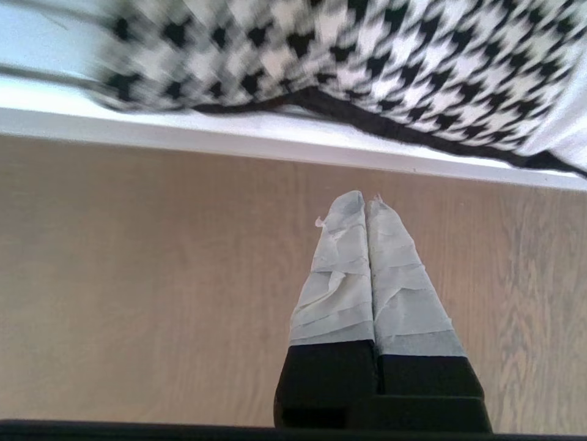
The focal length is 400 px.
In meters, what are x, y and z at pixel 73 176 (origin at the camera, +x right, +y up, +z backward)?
(-0.181, 0.036, -0.344)

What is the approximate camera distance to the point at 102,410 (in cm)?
35.8

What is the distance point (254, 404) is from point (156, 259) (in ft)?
0.57

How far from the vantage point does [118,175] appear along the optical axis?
1.159ft

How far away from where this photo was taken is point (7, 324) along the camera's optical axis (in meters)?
0.34

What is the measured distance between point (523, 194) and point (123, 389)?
1.597ft

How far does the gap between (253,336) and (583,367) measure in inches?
18.89

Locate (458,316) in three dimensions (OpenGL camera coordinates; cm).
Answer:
(20.1, -11.6, -47.0)

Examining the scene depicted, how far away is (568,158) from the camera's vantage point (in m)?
0.26

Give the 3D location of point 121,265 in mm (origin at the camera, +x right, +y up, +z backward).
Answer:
(-149, -39, -359)

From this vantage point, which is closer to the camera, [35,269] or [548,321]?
[35,269]

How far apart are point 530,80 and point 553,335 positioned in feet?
1.41

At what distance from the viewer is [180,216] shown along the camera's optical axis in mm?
371

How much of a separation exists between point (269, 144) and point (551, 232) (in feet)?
1.27

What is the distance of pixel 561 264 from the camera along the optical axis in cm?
50.4

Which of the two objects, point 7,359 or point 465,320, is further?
point 465,320

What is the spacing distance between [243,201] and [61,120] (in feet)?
0.52

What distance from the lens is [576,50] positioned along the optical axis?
0.22 metres

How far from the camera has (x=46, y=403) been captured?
346mm

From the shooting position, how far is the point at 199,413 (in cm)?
38.2

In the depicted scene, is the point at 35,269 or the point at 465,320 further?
the point at 465,320
